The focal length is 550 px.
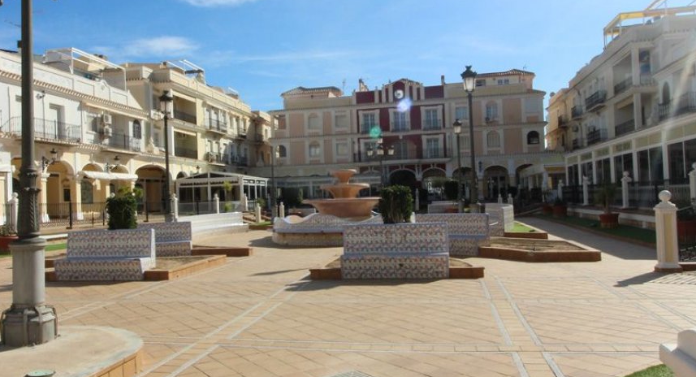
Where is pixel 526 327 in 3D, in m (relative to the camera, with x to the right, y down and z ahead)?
(1.84, 1.44, 5.82)

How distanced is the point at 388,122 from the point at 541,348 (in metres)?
46.6

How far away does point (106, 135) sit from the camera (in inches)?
1225

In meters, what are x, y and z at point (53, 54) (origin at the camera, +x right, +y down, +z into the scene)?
(-18.63, -8.43, 34.02)

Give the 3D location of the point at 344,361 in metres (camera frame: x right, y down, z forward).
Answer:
(-0.03, 1.48, 4.73)

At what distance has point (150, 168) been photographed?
3888cm

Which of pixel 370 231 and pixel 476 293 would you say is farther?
pixel 370 231

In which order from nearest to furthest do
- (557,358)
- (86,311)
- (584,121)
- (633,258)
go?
(557,358) < (86,311) < (633,258) < (584,121)

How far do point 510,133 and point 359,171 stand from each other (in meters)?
13.5

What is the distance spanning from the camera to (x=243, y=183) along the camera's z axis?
3831 centimetres

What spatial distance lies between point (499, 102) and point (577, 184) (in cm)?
1895

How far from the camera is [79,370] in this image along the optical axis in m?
3.98

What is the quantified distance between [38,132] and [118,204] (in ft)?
60.1

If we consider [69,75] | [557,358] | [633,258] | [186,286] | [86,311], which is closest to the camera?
[557,358]

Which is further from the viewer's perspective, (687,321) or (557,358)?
(687,321)

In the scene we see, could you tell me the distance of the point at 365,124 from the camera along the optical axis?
169ft

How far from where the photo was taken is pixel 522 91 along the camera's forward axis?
49160mm

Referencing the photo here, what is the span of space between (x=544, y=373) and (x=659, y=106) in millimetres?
29366

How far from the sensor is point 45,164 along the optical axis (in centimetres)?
2602

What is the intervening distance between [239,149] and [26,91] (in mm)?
47198

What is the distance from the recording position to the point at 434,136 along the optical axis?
50301 mm

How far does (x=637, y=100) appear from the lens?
32.7 m

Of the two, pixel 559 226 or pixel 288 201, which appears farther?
pixel 288 201
